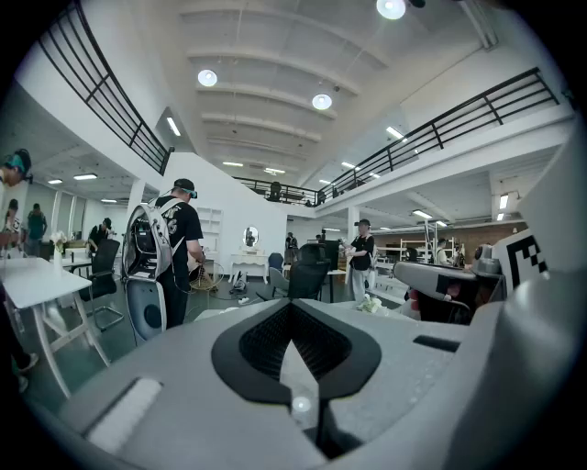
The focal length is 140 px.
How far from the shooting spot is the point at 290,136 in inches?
207.55

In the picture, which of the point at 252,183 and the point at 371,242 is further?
the point at 252,183

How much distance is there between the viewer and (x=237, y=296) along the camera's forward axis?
8.017 ft

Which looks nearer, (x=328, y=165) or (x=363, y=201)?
(x=363, y=201)

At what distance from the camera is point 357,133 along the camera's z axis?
13.401ft

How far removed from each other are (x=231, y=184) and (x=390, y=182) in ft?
13.255

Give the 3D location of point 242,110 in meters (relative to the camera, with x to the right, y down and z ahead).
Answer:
(-1.777, -4.446, 3.983)

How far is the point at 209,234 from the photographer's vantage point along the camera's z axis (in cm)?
336.7

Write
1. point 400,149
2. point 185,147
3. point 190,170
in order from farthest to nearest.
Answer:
point 185,147 → point 190,170 → point 400,149

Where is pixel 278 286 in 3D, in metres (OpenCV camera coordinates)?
(-0.175, 0.778, 1.848)

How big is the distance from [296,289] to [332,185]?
4.983 metres

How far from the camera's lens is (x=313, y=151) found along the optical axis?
20.207 feet

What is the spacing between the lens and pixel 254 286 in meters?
3.135

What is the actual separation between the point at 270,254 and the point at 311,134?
522.6cm

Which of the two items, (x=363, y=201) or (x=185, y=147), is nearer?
(x=363, y=201)

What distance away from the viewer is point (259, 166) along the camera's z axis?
692.0 centimetres

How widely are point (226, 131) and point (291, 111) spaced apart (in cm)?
282.0

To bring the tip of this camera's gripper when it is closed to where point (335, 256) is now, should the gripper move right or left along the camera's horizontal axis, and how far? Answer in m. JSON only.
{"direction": "right", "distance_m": 0.694}

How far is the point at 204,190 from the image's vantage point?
132.69 inches

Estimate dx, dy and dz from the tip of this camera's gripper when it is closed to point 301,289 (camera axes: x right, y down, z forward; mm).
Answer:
(79, 439, 1000)

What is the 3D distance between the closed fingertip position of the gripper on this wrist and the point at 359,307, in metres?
0.918

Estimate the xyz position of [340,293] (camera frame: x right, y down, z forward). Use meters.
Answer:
(1.222, 1.526, 3.121)

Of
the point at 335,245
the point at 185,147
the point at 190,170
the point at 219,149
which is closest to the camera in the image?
the point at 335,245

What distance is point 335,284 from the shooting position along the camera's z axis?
3.894m

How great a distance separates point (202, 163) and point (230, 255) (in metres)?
2.770

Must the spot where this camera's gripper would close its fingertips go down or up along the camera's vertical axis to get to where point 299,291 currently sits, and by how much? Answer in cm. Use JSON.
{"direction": "down", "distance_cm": 45.3}

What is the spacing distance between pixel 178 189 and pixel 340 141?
5.753m
